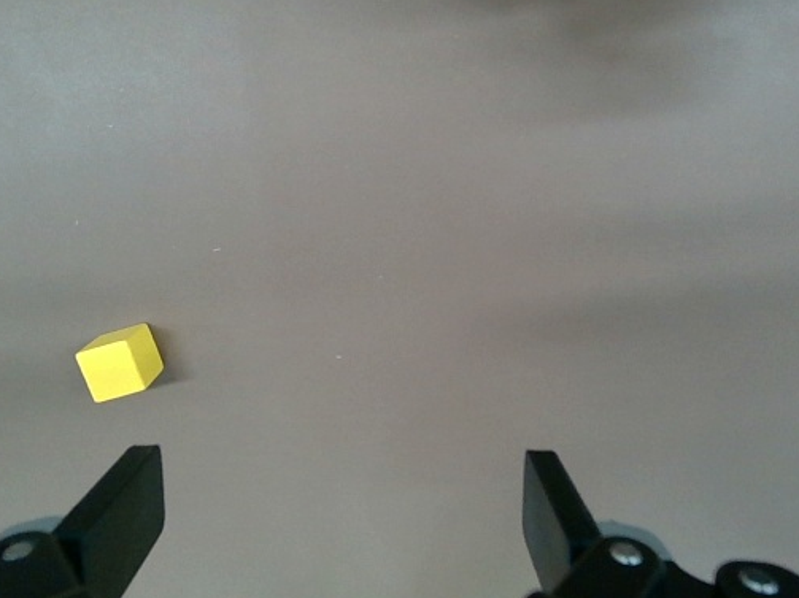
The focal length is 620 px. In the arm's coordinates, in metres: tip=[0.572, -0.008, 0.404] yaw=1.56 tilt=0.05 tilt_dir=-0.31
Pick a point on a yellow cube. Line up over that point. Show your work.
Yellow cube: pixel (119, 365)
Spot straight below the gripper: (380, 234)
Offset right in the image ≈ -0.228 m
Offset up in the image ≈ -0.107 m
Image right, in the arm's axes = (cos(yaw), sin(yaw)) = (cos(1.56), sin(1.56)) = (0.011, 1.000)
Image up, in the arm's axes = (-sin(yaw), cos(yaw)) = (-1.000, 0.011)
Move = offset right · image right + offset up · image up = -0.228 · (0.011, 1.000) + (-0.107) · (-1.000, 0.011) = (0.104, -0.229) m
New position = tip + move = (0.572, -0.008) + (0.104, -0.229) = (0.676, -0.237) m
Distance to move = √(0.104² + (-0.229)²) = 0.252 m
Already lined up (within 0.02 m)? 0.252 ≥ 0.02, so no
